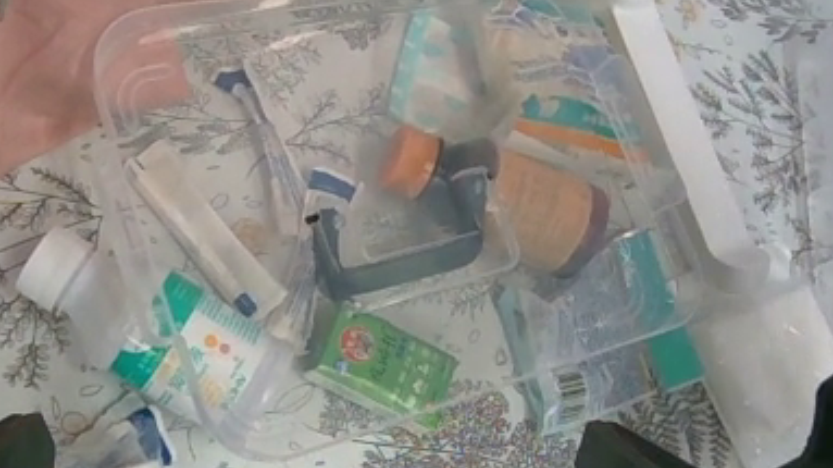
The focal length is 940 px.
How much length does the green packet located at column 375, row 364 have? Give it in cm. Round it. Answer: 6 centimeters
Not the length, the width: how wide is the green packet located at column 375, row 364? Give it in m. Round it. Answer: 0.04 meters
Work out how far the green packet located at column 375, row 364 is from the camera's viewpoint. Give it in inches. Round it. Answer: 15 inches
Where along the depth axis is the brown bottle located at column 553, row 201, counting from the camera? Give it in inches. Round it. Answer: 16 inches
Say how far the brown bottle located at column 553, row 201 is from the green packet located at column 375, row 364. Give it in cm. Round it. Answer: 11 centimeters
